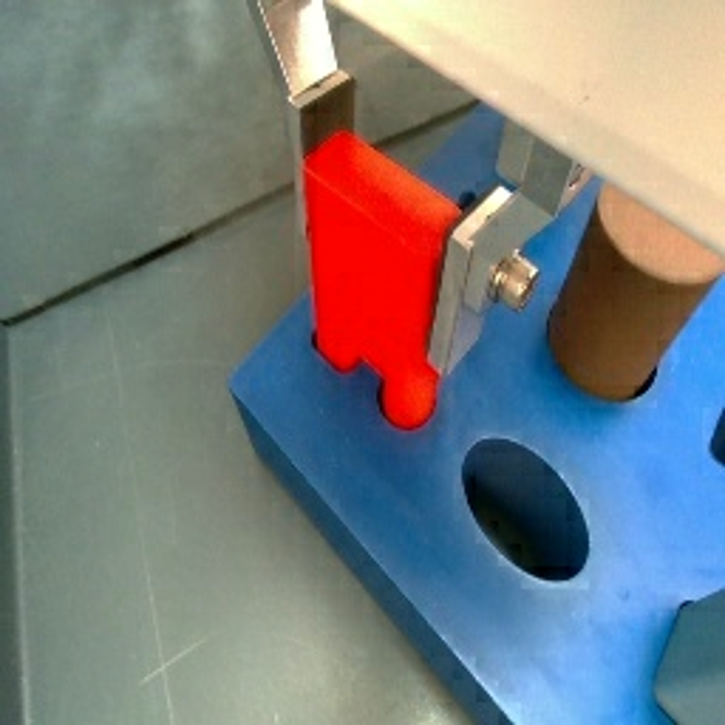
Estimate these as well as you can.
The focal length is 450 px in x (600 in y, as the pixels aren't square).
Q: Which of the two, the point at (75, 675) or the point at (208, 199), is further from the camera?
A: the point at (208, 199)
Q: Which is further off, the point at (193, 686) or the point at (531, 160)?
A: the point at (193, 686)
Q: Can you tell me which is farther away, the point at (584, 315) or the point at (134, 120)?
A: the point at (134, 120)
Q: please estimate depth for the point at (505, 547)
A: 7.3 inches
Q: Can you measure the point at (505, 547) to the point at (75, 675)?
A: 7.1 inches
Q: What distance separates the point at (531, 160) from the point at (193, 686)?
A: 7.2 inches
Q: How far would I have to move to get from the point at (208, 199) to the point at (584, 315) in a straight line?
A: 8.7 inches
